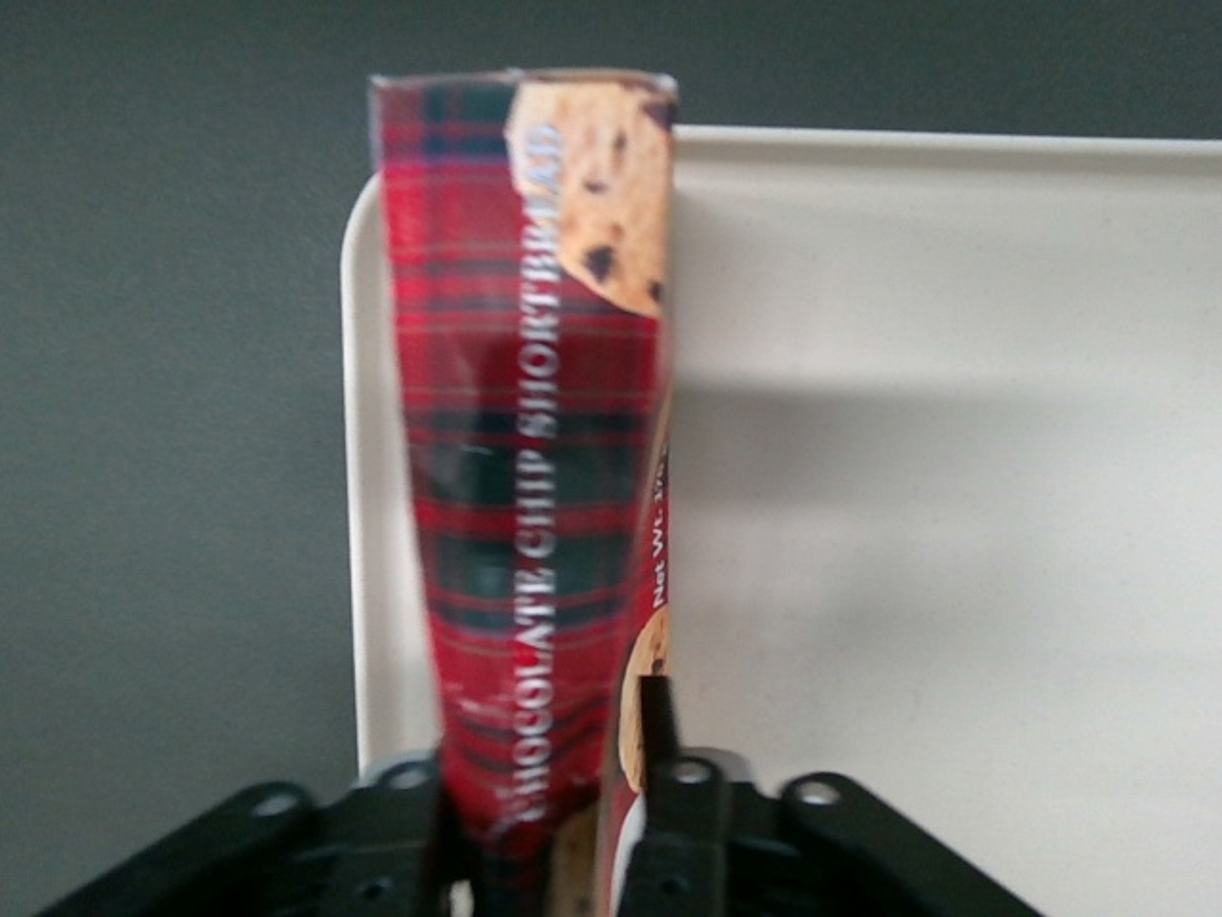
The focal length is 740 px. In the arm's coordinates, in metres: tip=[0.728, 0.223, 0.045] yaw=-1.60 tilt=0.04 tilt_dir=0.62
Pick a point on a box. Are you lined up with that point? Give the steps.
Box: pixel (537, 440)
Where the gripper would land: (561, 705)
Offset right in the image ≈ 0.004 m
Offset up in the image ≈ 0.065 m
Image right, in the arm's axes = (cos(yaw), sin(yaw)) = (cos(-1.60), sin(-1.60)) = (-0.029, -1.000)
Image up, in the arm's axes = (-sin(yaw), cos(yaw)) = (1.000, -0.029)
Move = offset right × image right + offset up × image up = 0.004 × (-0.029, -1.000) + 0.065 × (1.000, -0.029) = (0.065, -0.006) m
Goal = tip + move = (0.728, 0.223) + (0.065, -0.006) = (0.793, 0.217) m
Length of the move = √(0.065² + (-0.006)²) = 0.065 m
Lined up (within 0.02 m)? 0.065 ≥ 0.02, so no
